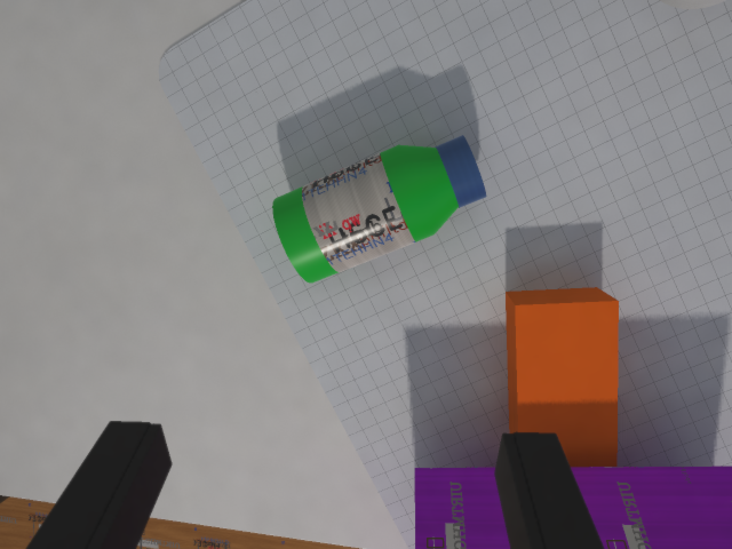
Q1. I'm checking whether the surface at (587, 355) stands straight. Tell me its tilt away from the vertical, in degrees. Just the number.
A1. 90

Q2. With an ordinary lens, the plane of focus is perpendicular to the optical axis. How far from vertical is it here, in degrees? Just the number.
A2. 78

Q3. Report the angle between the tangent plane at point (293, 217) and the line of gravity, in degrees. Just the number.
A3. 64

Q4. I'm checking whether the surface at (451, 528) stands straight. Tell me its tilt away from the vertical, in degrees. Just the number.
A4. 30

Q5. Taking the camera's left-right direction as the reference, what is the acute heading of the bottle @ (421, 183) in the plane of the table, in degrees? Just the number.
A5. 23

